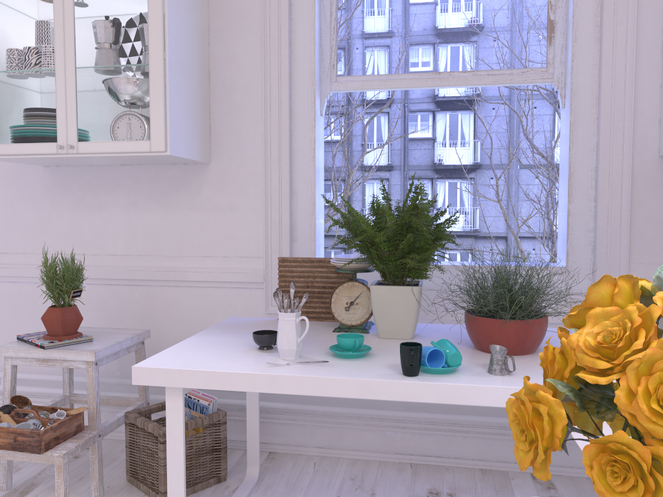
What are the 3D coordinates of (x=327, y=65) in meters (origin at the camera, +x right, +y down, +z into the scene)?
(-0.02, -0.80, 2.51)

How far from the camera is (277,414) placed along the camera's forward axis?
8.23ft

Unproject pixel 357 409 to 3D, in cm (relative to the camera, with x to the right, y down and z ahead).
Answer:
(11, 67, 238)

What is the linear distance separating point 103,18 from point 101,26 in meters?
0.03

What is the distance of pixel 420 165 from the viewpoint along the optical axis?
5.62 meters

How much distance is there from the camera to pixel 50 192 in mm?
2654

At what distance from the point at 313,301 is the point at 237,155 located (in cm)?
77

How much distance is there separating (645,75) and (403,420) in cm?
165

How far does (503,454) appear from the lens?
232cm

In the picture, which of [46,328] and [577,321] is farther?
[46,328]

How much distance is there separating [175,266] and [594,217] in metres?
1.76

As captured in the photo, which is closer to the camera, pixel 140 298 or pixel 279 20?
pixel 279 20

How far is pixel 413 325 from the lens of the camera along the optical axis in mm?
1804

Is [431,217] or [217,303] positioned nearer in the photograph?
[431,217]

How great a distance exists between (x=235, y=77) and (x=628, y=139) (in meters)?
1.59

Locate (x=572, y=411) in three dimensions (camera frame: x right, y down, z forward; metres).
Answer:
(0.22, 0.15, 0.53)

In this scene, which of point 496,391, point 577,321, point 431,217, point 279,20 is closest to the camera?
point 577,321

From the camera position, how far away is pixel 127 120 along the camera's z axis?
213cm

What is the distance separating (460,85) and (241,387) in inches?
63.2

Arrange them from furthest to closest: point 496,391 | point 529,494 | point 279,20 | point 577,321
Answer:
point 279,20 > point 529,494 > point 496,391 > point 577,321

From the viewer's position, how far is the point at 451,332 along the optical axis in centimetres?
194

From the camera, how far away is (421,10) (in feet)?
8.00

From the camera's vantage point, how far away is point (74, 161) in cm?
241
